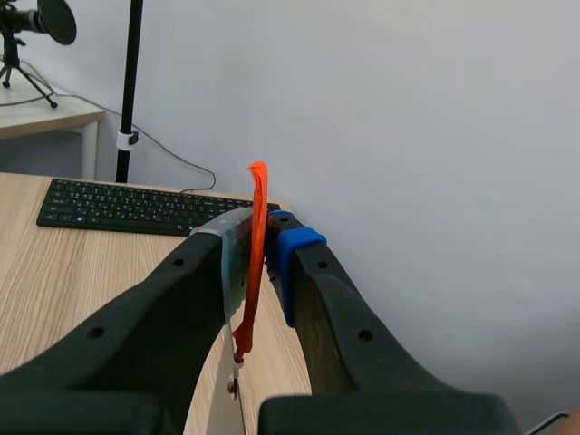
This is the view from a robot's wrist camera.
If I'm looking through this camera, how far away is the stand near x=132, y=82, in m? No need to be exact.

0.64 m.

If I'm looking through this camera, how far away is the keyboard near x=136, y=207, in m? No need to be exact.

0.61 m.

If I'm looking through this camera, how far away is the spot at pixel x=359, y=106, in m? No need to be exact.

0.69 m.

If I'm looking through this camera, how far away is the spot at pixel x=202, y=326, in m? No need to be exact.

0.09 m.

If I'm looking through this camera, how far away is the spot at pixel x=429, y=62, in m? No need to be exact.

0.62 m.

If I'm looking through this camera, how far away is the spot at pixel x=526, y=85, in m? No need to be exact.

0.58 m.

